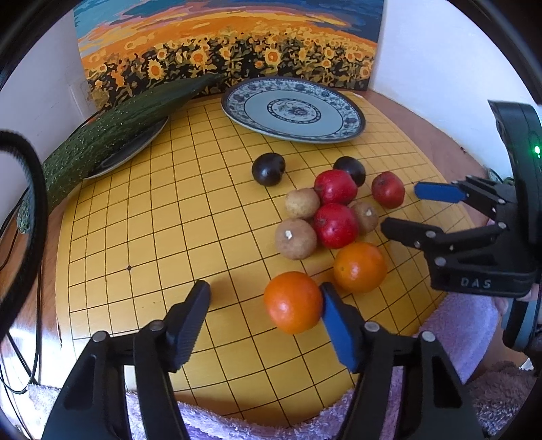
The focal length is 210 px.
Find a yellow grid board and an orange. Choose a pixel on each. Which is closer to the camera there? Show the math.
Yellow grid board: at (183, 214), depth: about 15.0 cm
Orange: at (292, 297), depth: about 9.6 cm
Depths: 9.6 < 15.0
Closer: orange
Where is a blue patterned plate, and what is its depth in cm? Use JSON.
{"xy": [290, 109], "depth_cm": 22.6}
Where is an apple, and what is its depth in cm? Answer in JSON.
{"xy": [386, 188], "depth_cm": 14.3}
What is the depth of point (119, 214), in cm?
14.8
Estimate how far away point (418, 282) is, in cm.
13.0
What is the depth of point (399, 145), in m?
0.22
